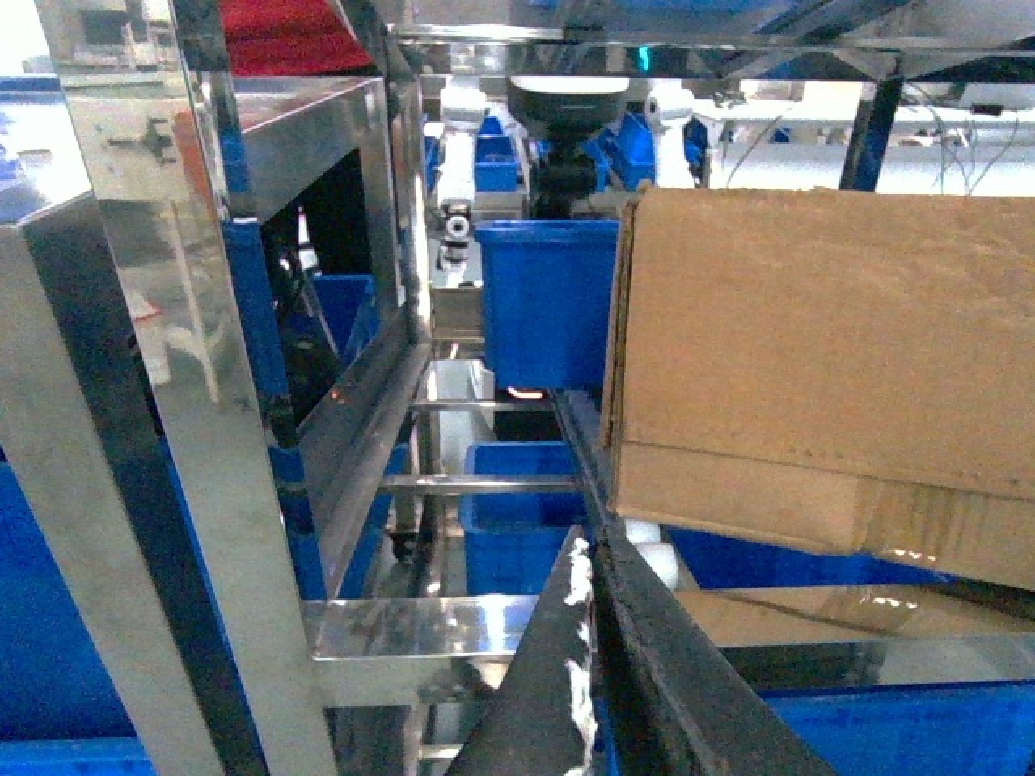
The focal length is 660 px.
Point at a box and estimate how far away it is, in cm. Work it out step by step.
Pixel: (825, 364)
Edge pixels: (815, 552), (828, 190)
Size in pixels = √((828 - 815)² + (552 - 190)²) = 362 px
True size ≈ 20.4 cm
Depth = focal length · true size / size in pixels = 660 · 20.4 / 362 = 37.2 cm
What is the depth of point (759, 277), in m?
0.348
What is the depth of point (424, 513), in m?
1.134
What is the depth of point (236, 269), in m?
0.234
